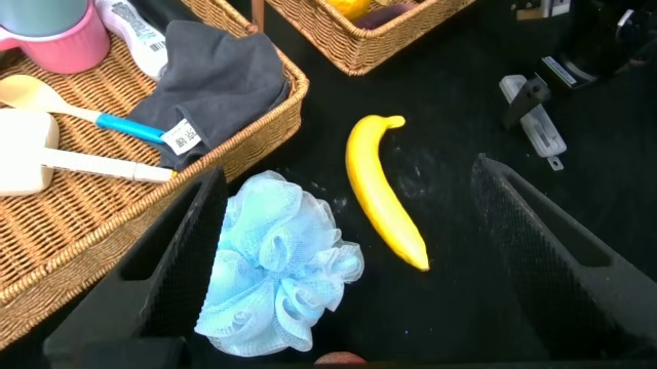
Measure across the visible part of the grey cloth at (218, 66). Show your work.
True span ≈ 16.1 cm
Edge pixels: (139, 121), (265, 35)
Span in the image = √((265 − 139)² + (121 − 35)²) = 153 px
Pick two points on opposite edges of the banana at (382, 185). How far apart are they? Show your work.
True span ≈ 15.4 cm
Edge pixels: (371, 116), (393, 251)
Span in the image = √((393 − 371)² + (251 − 116)²) = 137 px
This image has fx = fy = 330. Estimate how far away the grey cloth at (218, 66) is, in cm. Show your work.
Depth = focal length × true span / span in the image = 330 × 16.1 / 153 = 34.7 cm
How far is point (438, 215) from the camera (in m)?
0.372
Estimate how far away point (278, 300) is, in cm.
22.2
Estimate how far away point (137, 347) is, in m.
0.058
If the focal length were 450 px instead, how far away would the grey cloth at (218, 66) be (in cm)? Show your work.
Depth = focal length × true span / span in the image = 450 × 16.1 / 153 = 47.4 cm
